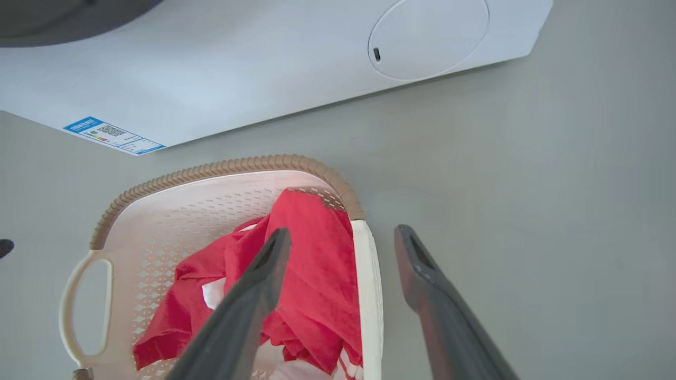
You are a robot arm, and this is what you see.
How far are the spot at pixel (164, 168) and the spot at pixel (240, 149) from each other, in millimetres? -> 162 mm
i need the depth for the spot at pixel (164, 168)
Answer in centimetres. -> 46.0 cm
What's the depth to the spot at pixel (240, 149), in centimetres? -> 41.6 cm
